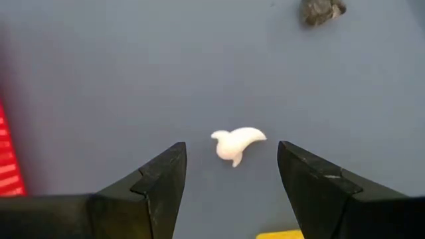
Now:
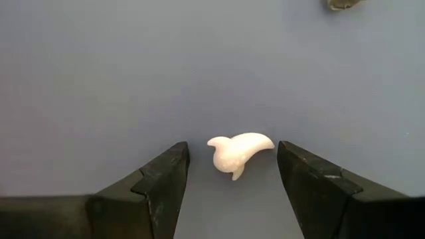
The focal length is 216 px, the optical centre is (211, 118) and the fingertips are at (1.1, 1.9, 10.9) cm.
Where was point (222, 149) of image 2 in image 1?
[223, 141]
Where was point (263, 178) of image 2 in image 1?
[258, 165]
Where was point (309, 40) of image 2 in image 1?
[291, 50]
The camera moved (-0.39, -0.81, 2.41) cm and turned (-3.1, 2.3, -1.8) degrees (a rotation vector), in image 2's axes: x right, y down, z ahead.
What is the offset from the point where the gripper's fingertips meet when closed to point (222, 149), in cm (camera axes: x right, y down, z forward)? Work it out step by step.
Same point in image 1: (223, 141)
Lens distortion: small
Without the rotation = (223, 141) rotated by (3.1, -2.3, 1.8) degrees = (214, 129)
Shift in y = 129 - 149 = -20 px
Pixels from centre = 129 - 118 = 11 px
Depth = (focal length * move down - pixels from centre * move ahead) / shift = (216 * (-0.81) - 11 * 2.41) / (-20) = (-174.96 - 26.51) / (-20) = -201.47 / (-20) = 10.1 cm
Right of the camera = (x - centre x) * depth / focal length = (222 - 211) * 10.1 / 216 = 0.5 cm
Down from the camera = (y - centre y) * depth / focal length = (149 - 118) * 10.1 / 216 = 1.4 cm
Offset = (right, down, depth) - fingertips = (0.5, 1.4, 10.1) - (1.1, 1.9, 10.9) = (-0.6, -0.5, -0.8) cm
Would the fingertips close on that exact spot? yes
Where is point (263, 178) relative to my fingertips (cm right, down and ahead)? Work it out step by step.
Same point in image 1: (258, 165)
Lens distortion: small
Without the rotation = (258, 165) rotated by (3.1, -2.3, 1.8) degrees = (247, 154)
Shift in y = 154 - 178 = -24 px
Pixels from centre = 154 - 118 = 36 px
Depth = (focal length * move down - pixels from centre * move ahead) / shift = (216 * (-0.81) - 36 * 2.41) / (-24) = (-174.96 - 86.76) / (-24) = -261.72 / (-24) = 10.9 cm
Right of the camera = (x - centre x) * depth / focal length = (263 - 211) * 10.9 / 216 = 2.6 cm
Down from the camera = (y - centre y) * depth / focal length = (178 - 118) * 10.9 / 216 = 3.0 cm
Offset = (right, down, depth) - fingertips = (2.6, 3.0, 10.9) - (1.1, 1.9, 10.9) = (1.5, 1.1, 0.0) cm
Would the fingertips close on that exact spot? maybe
